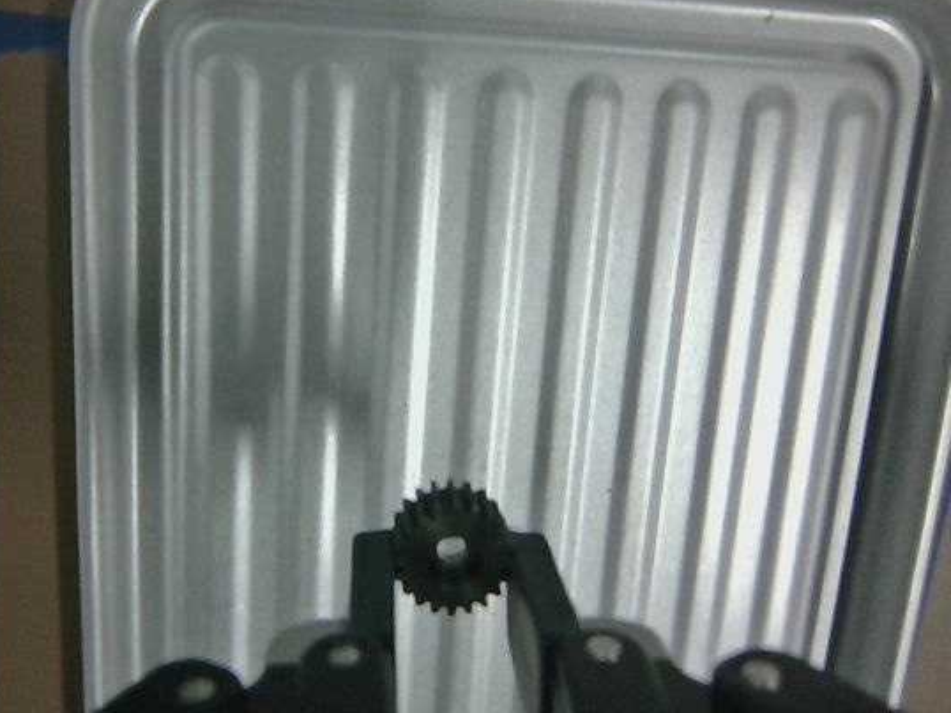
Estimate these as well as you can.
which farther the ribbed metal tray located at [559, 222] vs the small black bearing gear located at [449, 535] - The ribbed metal tray.
